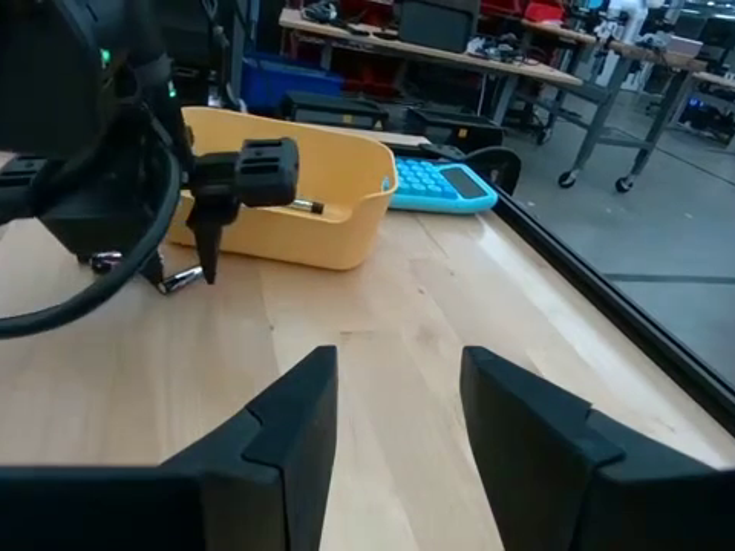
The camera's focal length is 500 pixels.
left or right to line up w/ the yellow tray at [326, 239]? left
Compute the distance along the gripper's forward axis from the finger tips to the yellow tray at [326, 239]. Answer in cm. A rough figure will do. 28 centimetres
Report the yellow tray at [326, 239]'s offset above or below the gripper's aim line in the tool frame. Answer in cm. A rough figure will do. down 5 centimetres
